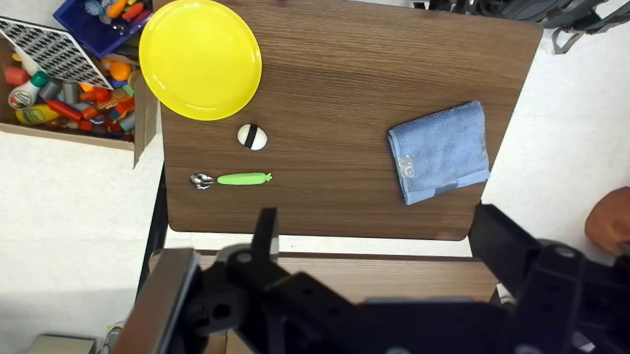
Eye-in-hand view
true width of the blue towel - 0.168 metres
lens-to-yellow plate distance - 0.552 metres
